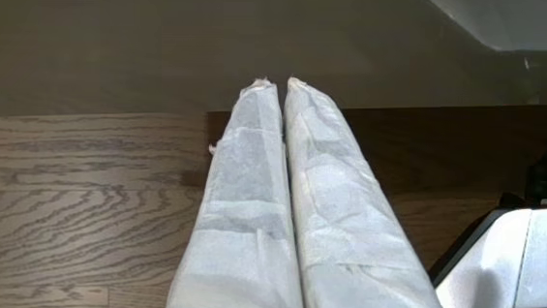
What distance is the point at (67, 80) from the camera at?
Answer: 0.391 m, roughly.
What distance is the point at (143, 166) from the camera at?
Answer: 0.853 m, roughly.
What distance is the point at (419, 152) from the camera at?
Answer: 0.860 m, roughly.
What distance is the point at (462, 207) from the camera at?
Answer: 0.848 m, roughly.
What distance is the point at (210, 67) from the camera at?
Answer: 0.373 m, roughly.
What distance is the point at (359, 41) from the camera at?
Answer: 0.341 m, roughly.
